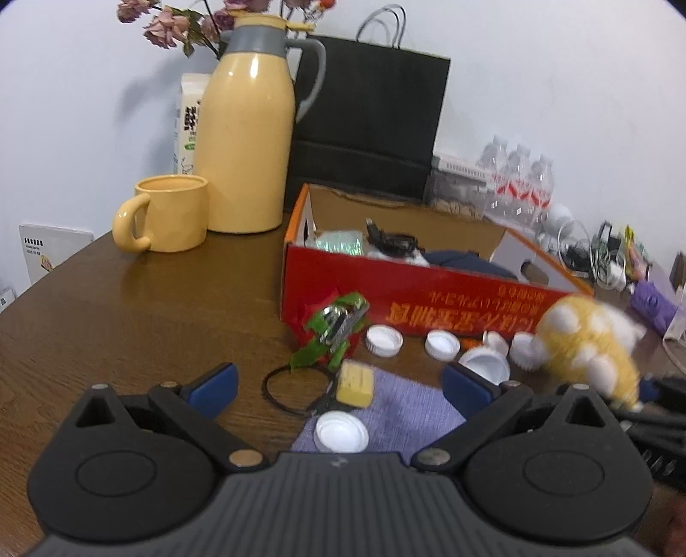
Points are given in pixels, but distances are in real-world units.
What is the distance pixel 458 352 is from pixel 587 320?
0.119 metres

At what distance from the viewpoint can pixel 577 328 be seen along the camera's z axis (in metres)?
0.166

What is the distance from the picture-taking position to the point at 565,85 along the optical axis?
0.493 metres

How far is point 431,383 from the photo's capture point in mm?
228

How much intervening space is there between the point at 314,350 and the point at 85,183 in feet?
2.774

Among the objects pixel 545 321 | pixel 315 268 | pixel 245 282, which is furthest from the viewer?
pixel 245 282

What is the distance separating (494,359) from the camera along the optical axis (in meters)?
0.211

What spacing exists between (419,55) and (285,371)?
51.6 cm

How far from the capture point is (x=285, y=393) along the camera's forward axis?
0.199 m

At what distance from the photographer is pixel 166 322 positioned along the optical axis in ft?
0.773

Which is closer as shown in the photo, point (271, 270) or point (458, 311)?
point (458, 311)

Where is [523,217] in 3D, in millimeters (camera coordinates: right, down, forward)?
(400, -150, 606)

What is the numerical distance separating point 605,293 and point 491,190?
0.369 m

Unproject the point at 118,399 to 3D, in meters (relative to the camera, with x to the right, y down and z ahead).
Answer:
(-0.065, 0.033, 0.073)

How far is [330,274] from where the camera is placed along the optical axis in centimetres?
24.3

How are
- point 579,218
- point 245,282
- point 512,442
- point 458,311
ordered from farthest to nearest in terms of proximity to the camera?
point 579,218 > point 245,282 > point 458,311 > point 512,442

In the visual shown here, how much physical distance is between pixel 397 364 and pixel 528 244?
311 millimetres

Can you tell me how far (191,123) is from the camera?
41.6 centimetres

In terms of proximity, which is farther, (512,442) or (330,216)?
(330,216)

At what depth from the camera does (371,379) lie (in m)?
0.197

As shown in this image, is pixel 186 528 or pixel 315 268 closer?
pixel 186 528

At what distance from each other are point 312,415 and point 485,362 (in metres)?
0.130

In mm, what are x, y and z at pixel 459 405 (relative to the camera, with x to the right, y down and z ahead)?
(48, 48, 117)
